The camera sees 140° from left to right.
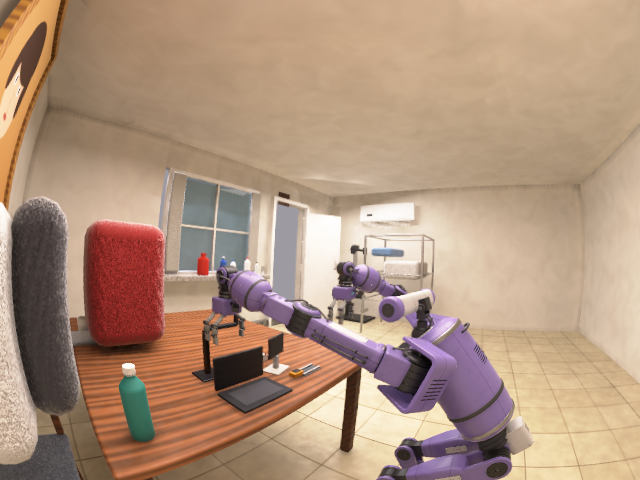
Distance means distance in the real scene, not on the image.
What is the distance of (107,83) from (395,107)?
9.297ft

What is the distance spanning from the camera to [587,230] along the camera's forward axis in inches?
116.91

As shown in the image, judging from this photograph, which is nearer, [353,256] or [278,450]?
[278,450]

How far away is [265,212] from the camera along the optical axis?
4.566 meters

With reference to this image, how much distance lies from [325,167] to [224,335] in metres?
3.321

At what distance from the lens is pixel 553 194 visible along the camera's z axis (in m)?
3.537

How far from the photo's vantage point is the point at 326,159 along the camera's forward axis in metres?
3.888

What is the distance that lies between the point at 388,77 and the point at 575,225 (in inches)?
179.34

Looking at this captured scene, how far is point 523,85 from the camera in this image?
1.480 m

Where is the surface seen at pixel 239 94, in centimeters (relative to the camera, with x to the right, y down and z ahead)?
(-76.3, -137.9, 214.8)

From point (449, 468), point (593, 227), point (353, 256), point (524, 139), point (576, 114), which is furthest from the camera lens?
point (353, 256)

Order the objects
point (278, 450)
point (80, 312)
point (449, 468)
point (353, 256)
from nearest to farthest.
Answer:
point (449, 468) → point (278, 450) → point (80, 312) → point (353, 256)

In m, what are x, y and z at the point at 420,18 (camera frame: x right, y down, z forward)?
(0.627, -1.382, 1.142)

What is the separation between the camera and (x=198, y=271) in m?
3.193

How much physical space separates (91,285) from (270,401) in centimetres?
95.6

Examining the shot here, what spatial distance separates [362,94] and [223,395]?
2436 mm

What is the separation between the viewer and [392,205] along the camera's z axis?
5.347m

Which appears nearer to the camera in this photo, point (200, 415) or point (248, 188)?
point (200, 415)

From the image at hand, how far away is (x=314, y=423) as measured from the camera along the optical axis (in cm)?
168.1

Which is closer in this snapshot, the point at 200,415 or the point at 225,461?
the point at 200,415

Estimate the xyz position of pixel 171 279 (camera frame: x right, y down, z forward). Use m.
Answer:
(-1.783, 0.474, 2.787)

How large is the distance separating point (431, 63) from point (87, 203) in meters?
3.674

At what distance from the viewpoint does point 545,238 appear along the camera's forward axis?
142.55 inches
